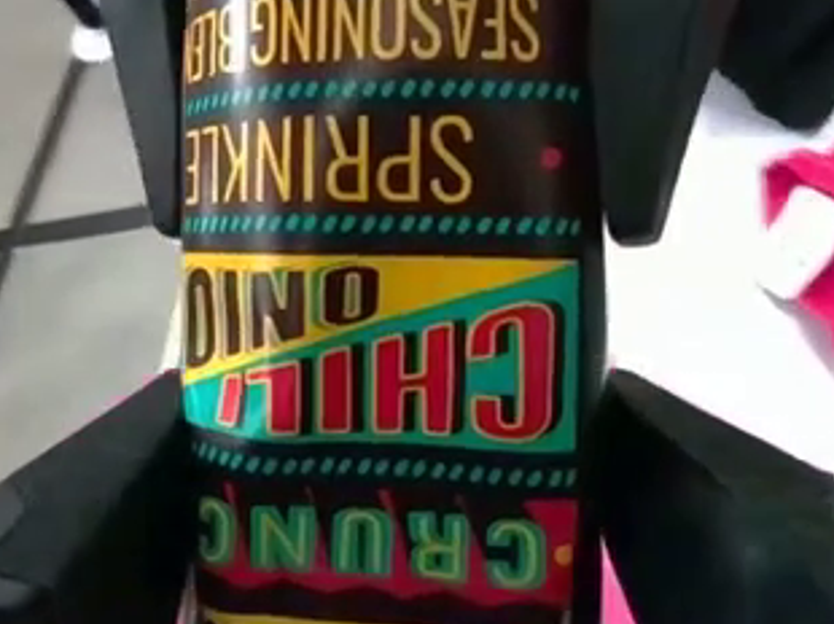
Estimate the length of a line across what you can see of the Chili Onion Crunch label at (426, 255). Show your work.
Real size ~ 3.9 cm
Endpoints: (181, 254), (601, 256)
Size in pixels = sqrt((601 - 181)**2 + (256 - 254)**2) = 420 px
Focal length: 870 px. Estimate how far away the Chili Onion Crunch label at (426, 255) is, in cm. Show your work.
Depth = focal length * real size / size in pixels = 870 * 3.9 / 420 = 8.1 cm
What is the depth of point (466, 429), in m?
0.075
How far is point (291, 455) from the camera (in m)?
0.077
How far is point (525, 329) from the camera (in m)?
0.075
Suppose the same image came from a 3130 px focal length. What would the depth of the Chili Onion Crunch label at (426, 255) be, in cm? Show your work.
Depth = focal length * real size / size in pixels = 3130 * 3.9 / 420 = 29.1 cm
